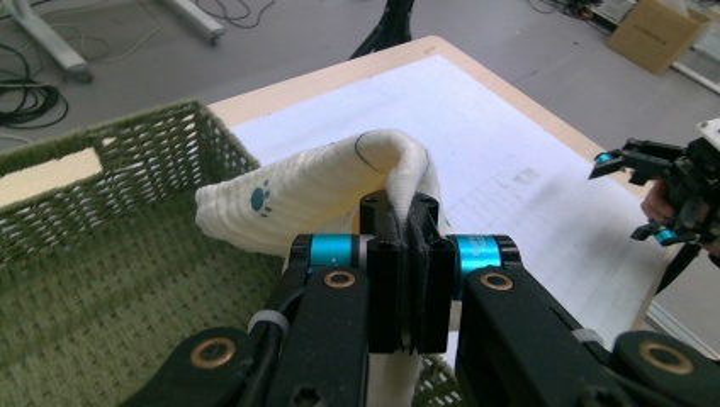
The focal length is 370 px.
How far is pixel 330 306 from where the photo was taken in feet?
0.211

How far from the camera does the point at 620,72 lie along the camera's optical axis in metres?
2.415

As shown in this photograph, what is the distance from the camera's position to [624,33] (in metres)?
2.527

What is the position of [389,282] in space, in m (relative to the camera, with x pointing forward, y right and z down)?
(0.081, 0.006, 0.017)

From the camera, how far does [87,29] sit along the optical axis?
4.930 feet

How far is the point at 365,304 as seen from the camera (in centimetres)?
6.5

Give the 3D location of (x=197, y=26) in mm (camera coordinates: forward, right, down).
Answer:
(1625, -723, -790)

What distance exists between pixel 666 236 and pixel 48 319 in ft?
1.947

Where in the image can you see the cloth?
(340, 182)

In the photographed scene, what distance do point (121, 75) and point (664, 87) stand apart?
3110mm

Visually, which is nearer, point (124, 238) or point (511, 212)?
point (124, 238)

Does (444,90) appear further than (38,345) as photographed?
Yes

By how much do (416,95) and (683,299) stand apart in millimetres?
1466

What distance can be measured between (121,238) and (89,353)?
0.350 feet

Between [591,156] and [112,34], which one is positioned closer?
[591,156]

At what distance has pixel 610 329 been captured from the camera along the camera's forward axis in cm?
42.0

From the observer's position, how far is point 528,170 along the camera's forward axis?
565 millimetres

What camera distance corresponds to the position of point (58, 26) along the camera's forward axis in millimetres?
1474
